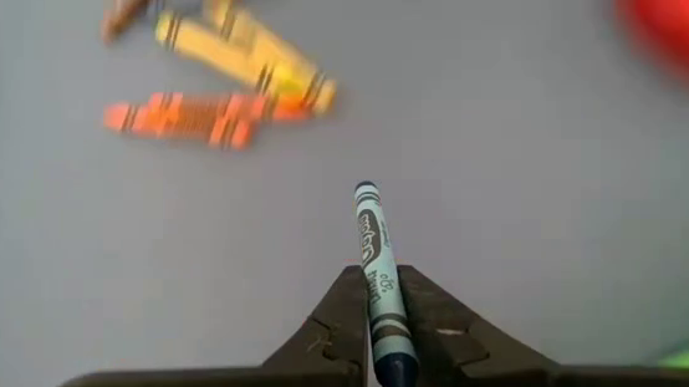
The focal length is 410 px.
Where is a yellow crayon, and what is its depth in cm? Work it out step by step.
Position in the image: (280, 80)
Endpoints: (237, 79), (249, 49)
Size in pixels = √((249 - 237)² + (79 - 49)²) = 32 px
Physical size ≈ 1.7 cm
Distance = focal length · physical size / size in pixels = 410 · 1.7 / 32 = 21.8 cm
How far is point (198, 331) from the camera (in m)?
0.219
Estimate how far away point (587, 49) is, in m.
0.181
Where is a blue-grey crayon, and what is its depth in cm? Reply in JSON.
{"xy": [396, 362], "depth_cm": 7.7}
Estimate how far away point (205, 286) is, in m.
0.218
